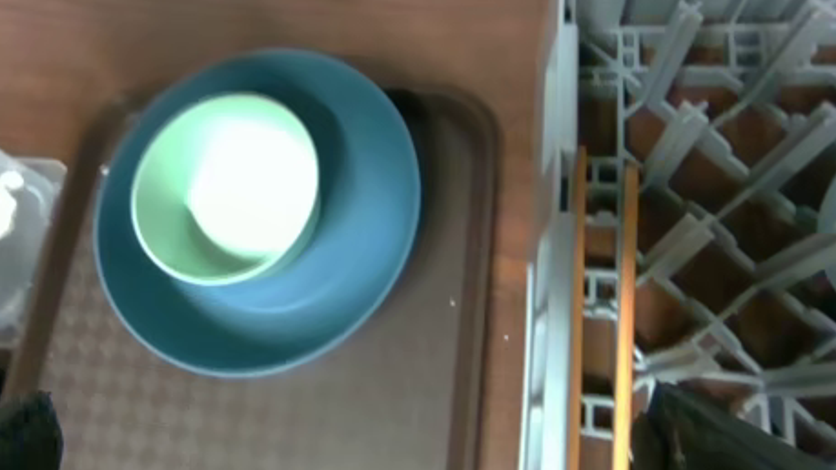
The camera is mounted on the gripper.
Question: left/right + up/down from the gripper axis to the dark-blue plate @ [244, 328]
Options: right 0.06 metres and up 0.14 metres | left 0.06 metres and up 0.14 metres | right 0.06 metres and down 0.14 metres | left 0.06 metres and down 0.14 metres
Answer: left 0.06 metres and down 0.14 metres

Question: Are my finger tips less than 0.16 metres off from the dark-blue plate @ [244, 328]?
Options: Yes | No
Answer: No

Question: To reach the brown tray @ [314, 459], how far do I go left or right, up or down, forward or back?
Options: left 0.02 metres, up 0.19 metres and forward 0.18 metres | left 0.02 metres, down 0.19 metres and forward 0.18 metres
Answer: left 0.02 metres, down 0.19 metres and forward 0.18 metres

